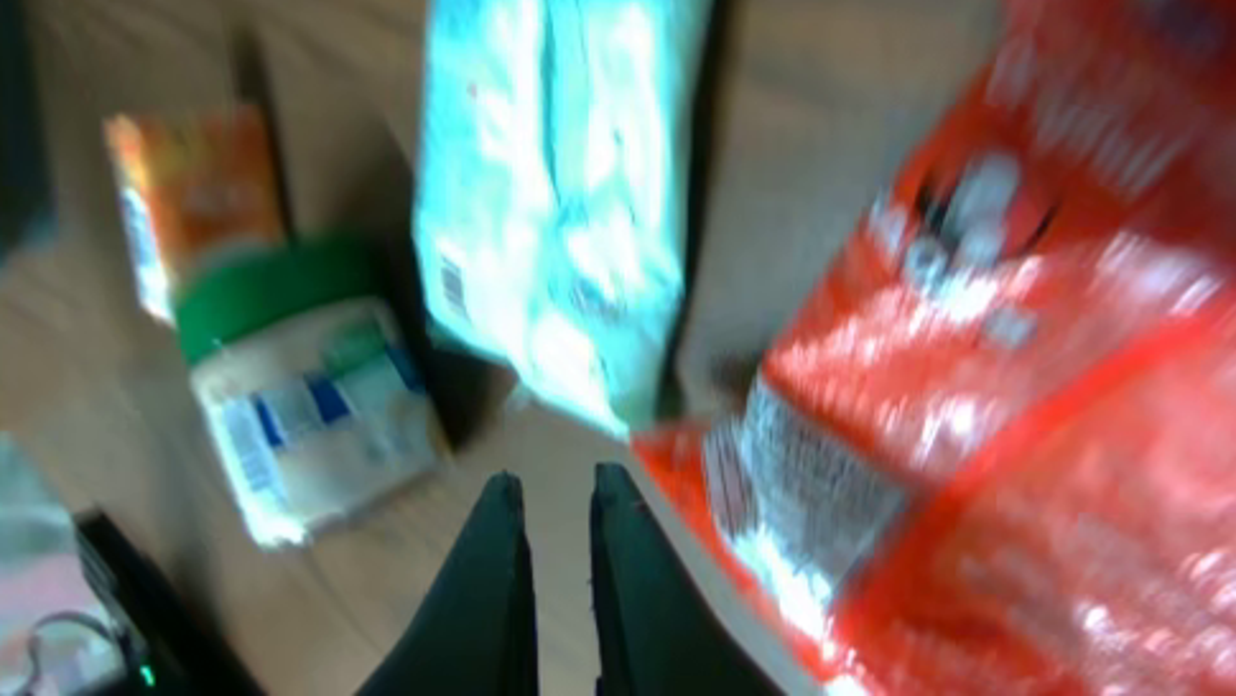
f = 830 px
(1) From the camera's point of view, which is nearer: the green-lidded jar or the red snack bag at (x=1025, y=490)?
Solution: red snack bag
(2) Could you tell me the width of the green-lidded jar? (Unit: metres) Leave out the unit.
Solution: 0.061
